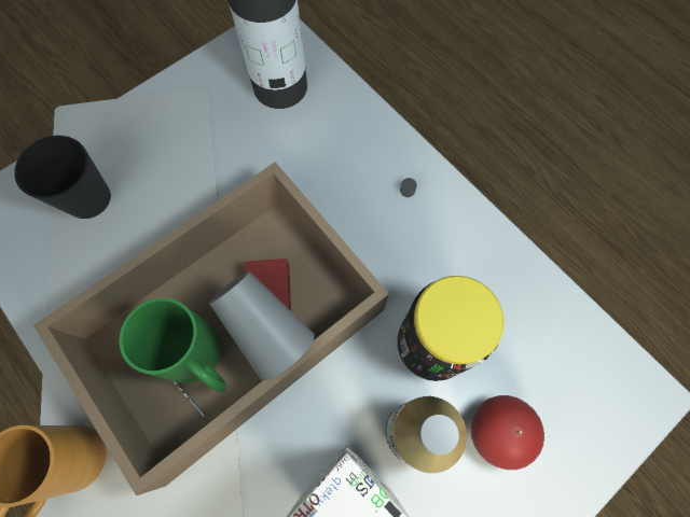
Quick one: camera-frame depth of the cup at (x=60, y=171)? From the lens, the cup at (x=60, y=171) is about 59.8 cm away.
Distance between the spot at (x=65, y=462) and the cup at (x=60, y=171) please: The vector from the spot at (x=65, y=462) to the cup at (x=60, y=171) has a length of 34.3 cm.
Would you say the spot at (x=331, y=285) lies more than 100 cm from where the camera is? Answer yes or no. no
